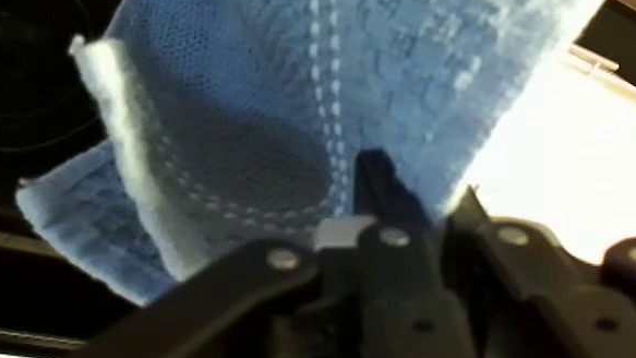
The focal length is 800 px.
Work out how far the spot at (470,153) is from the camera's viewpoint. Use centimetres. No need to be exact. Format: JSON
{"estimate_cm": 15}

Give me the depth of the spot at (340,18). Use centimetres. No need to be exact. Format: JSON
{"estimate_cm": 16}

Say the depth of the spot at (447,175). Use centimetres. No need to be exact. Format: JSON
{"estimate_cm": 15}

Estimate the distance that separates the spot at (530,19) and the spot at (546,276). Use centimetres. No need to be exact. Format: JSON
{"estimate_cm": 5}

